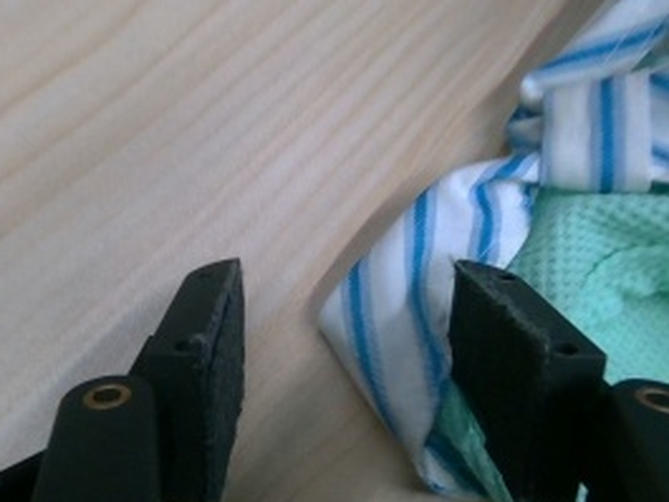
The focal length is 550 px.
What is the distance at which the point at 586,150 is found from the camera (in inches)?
4.75

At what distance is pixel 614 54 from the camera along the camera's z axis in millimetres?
130

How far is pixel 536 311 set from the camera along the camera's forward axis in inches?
3.06

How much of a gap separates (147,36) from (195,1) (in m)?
0.017

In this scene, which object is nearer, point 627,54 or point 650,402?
point 650,402

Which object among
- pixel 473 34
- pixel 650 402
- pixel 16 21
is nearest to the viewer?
pixel 650 402

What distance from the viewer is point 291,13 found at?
149 millimetres

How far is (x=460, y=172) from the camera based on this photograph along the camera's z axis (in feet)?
0.387

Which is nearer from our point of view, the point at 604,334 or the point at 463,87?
the point at 604,334

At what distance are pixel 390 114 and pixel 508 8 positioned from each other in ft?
0.183

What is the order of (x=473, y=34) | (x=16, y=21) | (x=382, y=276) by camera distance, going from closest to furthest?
(x=382, y=276) → (x=16, y=21) → (x=473, y=34)

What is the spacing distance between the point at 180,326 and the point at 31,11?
109 millimetres

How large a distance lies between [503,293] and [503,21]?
0.360 feet

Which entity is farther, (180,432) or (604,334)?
(604,334)

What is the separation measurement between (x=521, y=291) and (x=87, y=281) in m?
0.084

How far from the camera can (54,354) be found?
0.105m

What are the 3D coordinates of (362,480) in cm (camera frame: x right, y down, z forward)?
(0.5, 4.5, 10.6)

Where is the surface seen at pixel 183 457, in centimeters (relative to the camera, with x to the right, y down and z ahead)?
(-2.0, 2.7, 7.0)

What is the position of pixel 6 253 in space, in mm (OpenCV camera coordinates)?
(-69, 1, 110)

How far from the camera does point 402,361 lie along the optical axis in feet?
0.339

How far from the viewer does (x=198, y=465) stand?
7.1cm

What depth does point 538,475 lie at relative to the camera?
73mm
